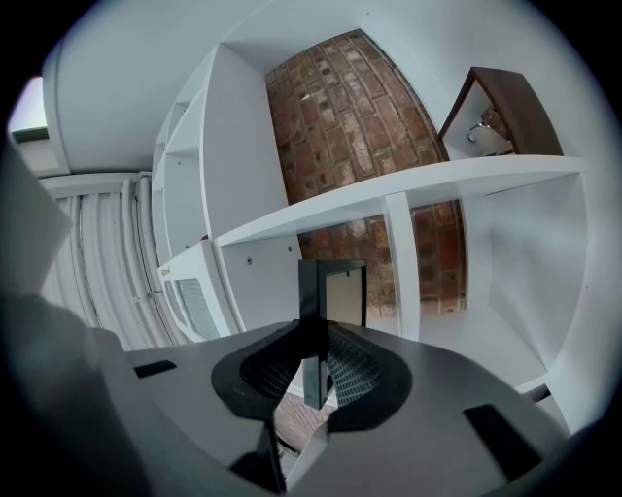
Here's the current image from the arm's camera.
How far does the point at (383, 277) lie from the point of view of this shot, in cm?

around 39.4 cm

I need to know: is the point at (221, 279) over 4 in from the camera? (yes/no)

yes

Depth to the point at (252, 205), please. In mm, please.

around 292 mm

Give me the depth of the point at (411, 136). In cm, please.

around 28.9 cm

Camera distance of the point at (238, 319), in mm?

around 215 mm

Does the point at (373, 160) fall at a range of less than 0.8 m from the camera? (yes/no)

yes

